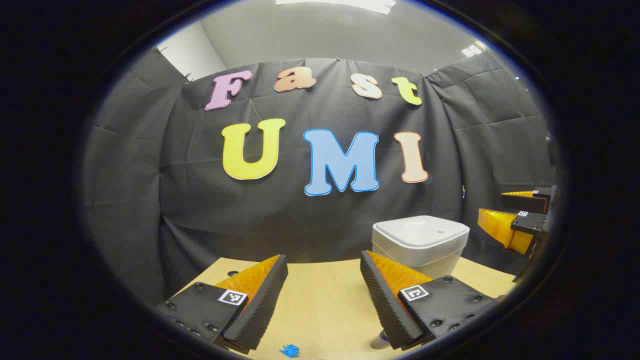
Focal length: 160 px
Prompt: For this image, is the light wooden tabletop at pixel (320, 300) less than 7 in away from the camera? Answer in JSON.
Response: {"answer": false}

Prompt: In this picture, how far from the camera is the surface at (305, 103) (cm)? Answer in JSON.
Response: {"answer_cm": 74.6}

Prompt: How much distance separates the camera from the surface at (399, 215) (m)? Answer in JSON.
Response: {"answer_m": 0.739}

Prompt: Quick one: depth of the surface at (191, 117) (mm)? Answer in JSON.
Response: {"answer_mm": 713}

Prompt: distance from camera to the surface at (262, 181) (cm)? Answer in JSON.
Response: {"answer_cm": 71.5}

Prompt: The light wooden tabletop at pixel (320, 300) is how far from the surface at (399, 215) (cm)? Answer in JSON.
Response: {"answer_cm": 58.9}

